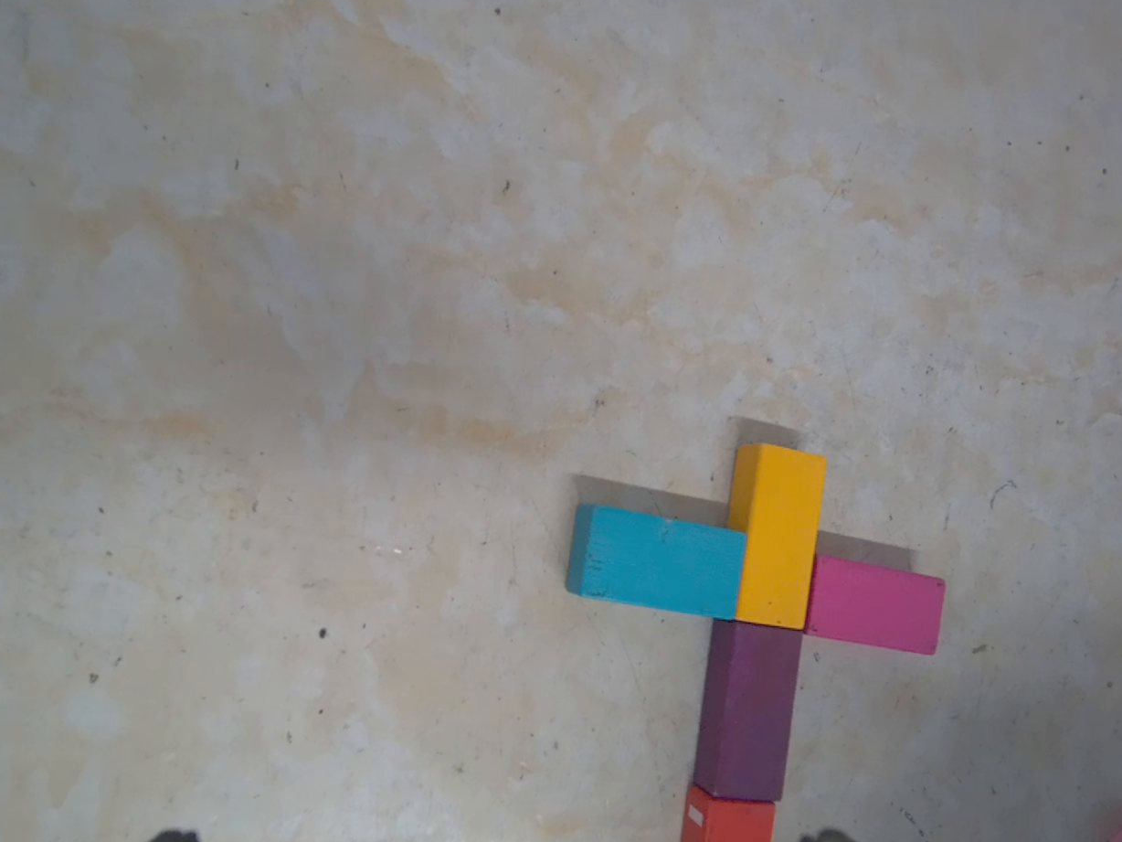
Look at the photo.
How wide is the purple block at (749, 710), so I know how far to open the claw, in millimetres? 31 millimetres.
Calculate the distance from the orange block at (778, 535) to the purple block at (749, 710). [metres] 0.059 metres.
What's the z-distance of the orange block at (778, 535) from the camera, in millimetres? 219 millimetres.
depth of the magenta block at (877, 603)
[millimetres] 229 millimetres.
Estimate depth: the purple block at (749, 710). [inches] 8.6 inches.
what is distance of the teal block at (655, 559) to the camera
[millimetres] 209 millimetres.
